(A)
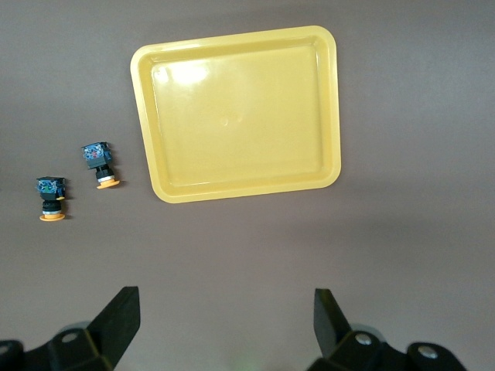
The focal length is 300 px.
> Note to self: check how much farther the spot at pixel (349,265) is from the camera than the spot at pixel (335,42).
9.3 centimetres
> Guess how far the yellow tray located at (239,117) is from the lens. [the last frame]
52.6 centimetres
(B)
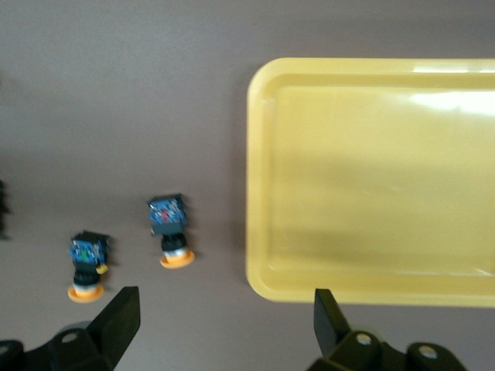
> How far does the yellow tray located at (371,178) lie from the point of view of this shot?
33.4 centimetres
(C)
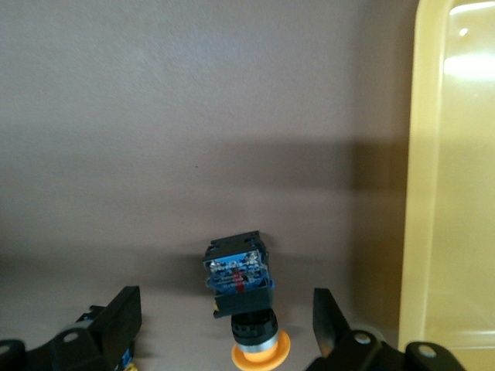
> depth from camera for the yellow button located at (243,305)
17.5 centimetres
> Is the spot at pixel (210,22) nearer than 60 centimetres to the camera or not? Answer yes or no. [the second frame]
Yes
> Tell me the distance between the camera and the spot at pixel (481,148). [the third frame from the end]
53.6 centimetres
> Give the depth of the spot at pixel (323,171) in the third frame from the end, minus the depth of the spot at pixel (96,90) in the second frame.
21.5 centimetres
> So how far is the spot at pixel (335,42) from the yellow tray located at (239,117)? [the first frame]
20.3 centimetres
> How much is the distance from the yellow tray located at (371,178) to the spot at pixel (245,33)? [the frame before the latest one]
20.5 centimetres
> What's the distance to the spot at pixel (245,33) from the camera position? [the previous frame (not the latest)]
30.2 centimetres
